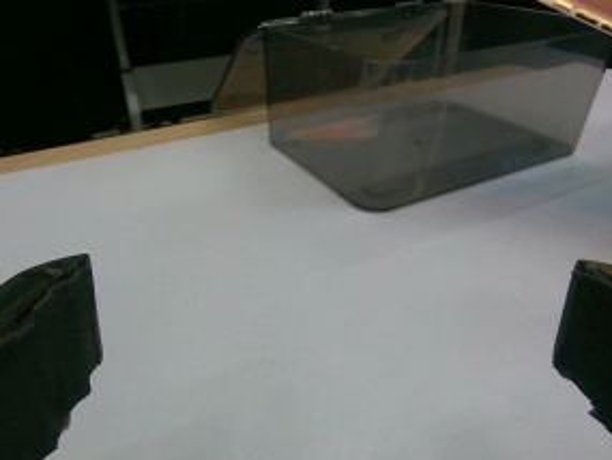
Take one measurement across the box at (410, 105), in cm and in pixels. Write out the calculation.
Physical size ≈ 25.4 cm
Opposite edges: (269, 116), (595, 91)
Apparent size = √((595 - 269)² + (116 - 91)²) = 327 px
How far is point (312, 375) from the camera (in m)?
0.208
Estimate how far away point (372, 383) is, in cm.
20.4
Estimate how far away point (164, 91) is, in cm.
170.8
